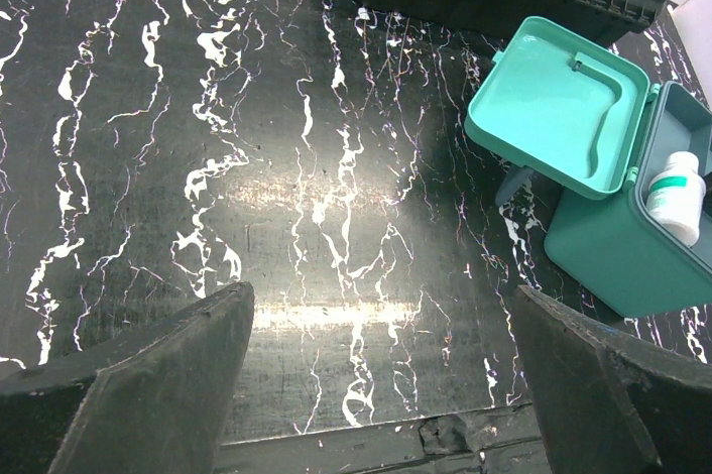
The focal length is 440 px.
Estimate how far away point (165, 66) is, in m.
0.388
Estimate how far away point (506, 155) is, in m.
0.397
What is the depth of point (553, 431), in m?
0.115
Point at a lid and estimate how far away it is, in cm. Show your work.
Pixel: (554, 115)
Endpoints: (491, 71), (633, 143)
Size in pixels = √((633 - 491)² + (143 - 71)²) = 159 px
Actual size ≈ 16.1 cm
Distance = focal length · actual size / size in pixels = 440 · 16.1 / 159 = 44.6 cm
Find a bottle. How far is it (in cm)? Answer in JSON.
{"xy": [676, 189], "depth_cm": 39.2}
